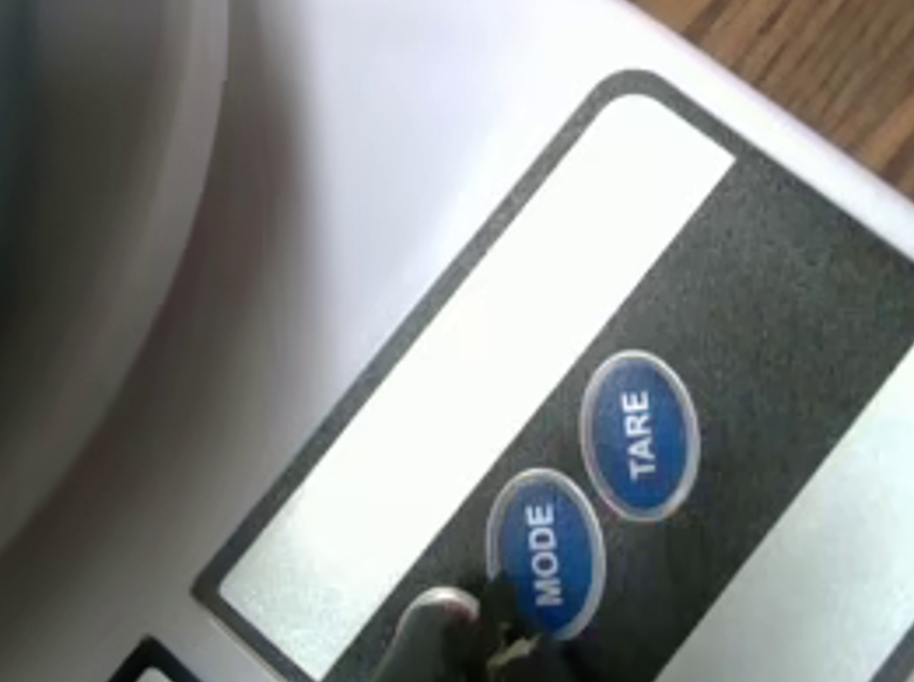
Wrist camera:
Q1. Across, is the TARE button at (639,414) bigger than 0.9 inches?
A1. Nope.

Q2. Can u tell how long the TARE button at (639,414) is
A2. About 0.6 inches.

